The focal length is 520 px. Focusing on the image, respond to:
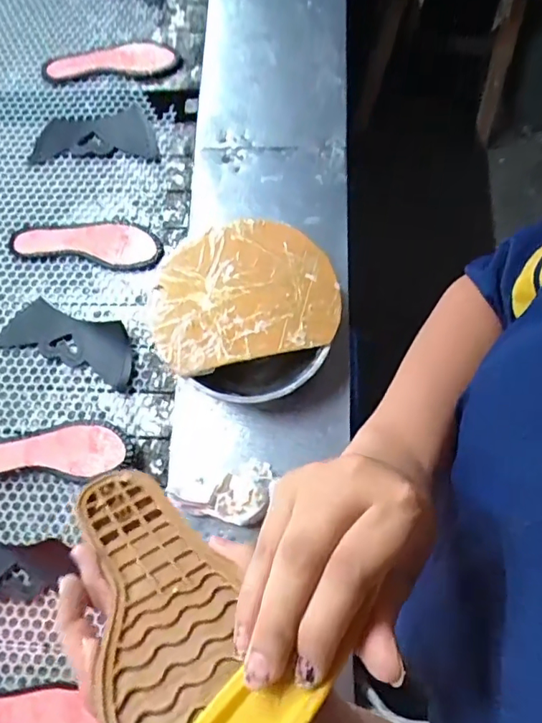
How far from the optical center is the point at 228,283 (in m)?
0.671

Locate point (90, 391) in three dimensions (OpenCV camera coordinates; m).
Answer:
(-0.256, 0.043, 0.736)

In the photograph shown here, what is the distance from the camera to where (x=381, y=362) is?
129.7 cm

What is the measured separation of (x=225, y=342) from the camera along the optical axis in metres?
0.647

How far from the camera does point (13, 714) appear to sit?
62.5 centimetres

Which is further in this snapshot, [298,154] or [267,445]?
[298,154]

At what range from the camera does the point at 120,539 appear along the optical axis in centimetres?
33.4

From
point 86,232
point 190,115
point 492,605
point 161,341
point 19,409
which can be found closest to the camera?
point 492,605

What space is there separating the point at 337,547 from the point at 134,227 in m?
0.710

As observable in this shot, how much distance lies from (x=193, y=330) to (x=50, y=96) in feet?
1.876

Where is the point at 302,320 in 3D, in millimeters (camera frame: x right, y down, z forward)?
(39, -51, 650)

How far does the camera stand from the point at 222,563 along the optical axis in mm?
300

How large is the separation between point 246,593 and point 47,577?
0.537 metres

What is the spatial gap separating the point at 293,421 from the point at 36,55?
80.1 centimetres

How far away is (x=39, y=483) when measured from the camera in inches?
27.74

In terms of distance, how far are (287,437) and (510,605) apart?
457mm

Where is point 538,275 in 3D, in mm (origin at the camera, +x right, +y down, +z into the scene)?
(171, -55, 331)

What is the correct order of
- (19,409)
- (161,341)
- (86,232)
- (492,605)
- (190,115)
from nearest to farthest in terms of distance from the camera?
(492,605), (161,341), (19,409), (86,232), (190,115)

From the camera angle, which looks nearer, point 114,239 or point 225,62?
point 114,239

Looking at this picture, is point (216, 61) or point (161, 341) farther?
point (216, 61)

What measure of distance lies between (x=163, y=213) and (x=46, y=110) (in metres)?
0.301

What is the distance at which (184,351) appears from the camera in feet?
2.124

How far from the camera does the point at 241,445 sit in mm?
683
